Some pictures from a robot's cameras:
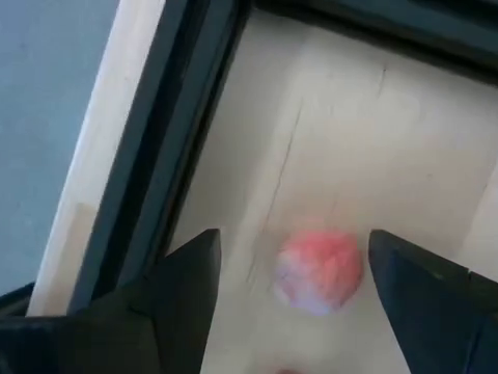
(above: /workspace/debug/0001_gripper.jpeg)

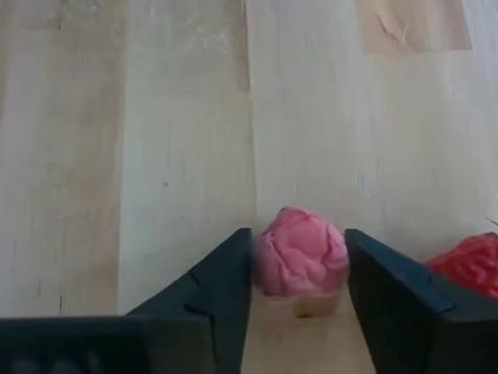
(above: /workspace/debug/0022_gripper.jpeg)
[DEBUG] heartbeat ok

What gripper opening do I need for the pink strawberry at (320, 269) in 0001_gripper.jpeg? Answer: Around 0.030 meters across.
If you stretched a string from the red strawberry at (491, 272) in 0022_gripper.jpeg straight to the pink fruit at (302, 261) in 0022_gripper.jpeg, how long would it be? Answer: Looks like 0.050 meters.
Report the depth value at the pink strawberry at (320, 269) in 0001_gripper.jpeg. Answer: Depth: 0.114 meters.
